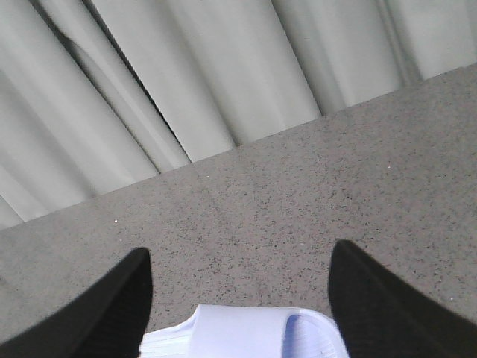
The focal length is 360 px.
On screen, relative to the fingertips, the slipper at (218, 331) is lower.
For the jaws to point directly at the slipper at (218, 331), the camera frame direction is down.
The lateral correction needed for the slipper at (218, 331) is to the left.
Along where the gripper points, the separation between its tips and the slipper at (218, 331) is 0.134 meters.
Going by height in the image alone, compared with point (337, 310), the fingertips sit higher.
